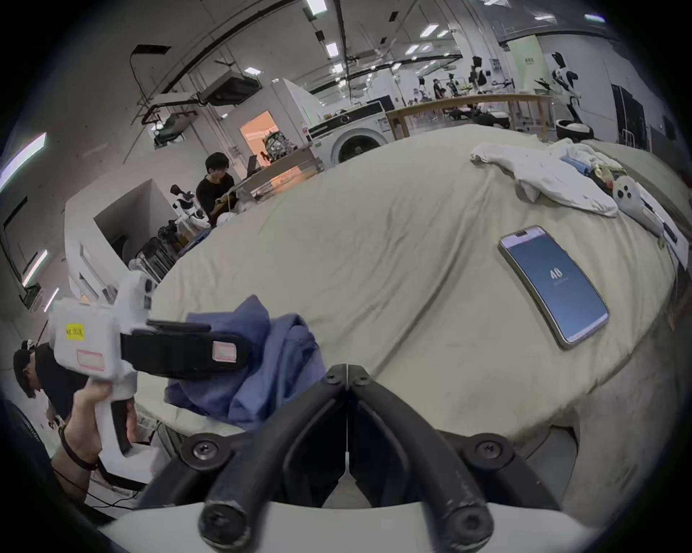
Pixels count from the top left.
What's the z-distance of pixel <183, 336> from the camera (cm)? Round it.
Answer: 14 cm.
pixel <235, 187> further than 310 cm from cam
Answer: No.
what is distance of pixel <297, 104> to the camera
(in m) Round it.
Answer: 4.60 m.
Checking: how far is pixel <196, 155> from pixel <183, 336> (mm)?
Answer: 7200 mm.
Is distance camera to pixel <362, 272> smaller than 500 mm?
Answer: Yes.
